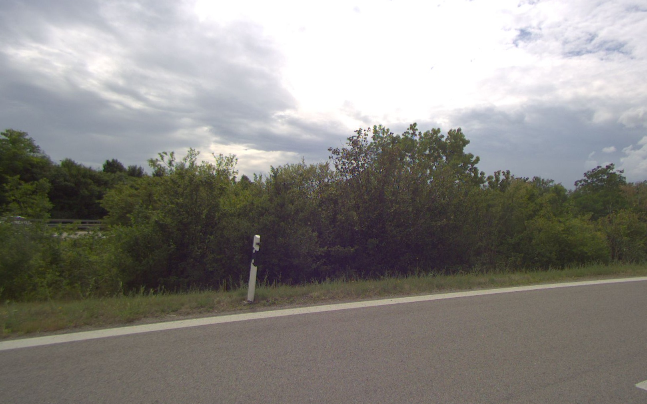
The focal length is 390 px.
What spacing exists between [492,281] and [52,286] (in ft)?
37.3

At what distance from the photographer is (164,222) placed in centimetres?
1198

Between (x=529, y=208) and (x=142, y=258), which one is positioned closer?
(x=142, y=258)

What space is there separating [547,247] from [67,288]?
17475 millimetres

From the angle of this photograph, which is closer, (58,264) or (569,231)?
(58,264)

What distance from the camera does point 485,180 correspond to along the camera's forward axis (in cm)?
2363

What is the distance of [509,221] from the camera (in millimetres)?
17923

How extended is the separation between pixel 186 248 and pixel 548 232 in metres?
14.6

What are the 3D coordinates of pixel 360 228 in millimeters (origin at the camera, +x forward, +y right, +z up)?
(13357, 1267, -862)

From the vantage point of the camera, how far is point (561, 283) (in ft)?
26.9

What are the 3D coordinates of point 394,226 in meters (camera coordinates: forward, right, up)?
(12.69, 2.32, -0.77)

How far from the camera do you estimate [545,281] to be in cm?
853

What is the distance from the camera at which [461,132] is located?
22846 mm

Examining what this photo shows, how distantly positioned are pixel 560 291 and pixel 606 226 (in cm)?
1529

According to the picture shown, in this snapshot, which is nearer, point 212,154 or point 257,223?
point 257,223

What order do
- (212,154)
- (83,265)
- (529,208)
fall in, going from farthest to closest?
1. (529,208)
2. (212,154)
3. (83,265)

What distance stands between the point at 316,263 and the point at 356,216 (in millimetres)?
1993

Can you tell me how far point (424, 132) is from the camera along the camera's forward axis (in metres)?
23.9

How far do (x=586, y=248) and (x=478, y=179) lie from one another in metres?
7.13

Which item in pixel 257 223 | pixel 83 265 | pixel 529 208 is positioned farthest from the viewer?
pixel 529 208

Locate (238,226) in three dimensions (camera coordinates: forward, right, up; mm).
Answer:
(11542, -2464, -682)

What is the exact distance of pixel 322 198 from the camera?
13.1 meters

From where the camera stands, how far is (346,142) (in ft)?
44.7
